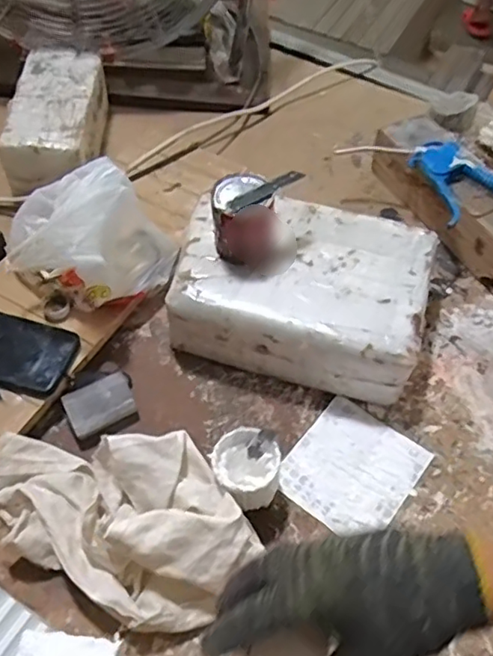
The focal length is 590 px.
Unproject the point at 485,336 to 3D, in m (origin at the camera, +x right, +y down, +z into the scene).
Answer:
(0.282, 0.010, 0.693)

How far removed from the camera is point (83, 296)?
654mm

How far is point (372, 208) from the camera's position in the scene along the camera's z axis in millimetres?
833

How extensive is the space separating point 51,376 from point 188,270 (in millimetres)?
183

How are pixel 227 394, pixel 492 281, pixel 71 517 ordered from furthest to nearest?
pixel 492 281, pixel 227 394, pixel 71 517

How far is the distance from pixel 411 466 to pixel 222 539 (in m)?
0.219

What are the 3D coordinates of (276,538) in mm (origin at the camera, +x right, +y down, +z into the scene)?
(28, 200, 559)

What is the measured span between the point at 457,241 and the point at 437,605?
20.68 inches

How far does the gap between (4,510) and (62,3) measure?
688mm

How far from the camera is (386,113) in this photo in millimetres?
939

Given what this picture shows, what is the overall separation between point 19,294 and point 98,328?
4.11 inches

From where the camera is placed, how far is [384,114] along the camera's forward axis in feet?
3.082

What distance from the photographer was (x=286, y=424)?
635 millimetres

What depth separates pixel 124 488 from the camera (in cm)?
52.9

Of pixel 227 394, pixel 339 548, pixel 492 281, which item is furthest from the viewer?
pixel 492 281

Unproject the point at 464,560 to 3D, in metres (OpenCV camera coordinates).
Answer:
(0.131, 0.140, 0.352)

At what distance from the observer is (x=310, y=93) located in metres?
0.988

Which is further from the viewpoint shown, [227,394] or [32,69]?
[32,69]

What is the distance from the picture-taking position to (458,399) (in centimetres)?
64.8

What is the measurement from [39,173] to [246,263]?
1.086 ft

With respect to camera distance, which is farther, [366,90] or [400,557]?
[366,90]

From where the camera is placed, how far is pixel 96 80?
0.850 meters
